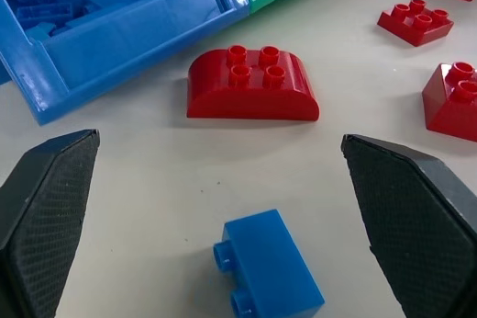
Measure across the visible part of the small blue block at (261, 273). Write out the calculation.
Physical span ≈ 2.1 cm
Edges: (237, 286), (300, 255)
Span in the image = sqrt((300 - 237)^2 + (286 - 255)^2) = 70 px
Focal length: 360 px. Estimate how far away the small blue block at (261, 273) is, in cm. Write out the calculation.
Distance from the camera = focal length * physical span / span in the image = 360 * 2.1 / 70 = 10.8 cm
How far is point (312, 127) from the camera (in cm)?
17.1
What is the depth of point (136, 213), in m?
0.14
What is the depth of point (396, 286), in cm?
7.6
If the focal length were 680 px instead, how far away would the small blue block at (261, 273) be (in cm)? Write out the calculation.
Distance from the camera = focal length * physical span / span in the image = 680 * 2.1 / 70 = 20.4 cm
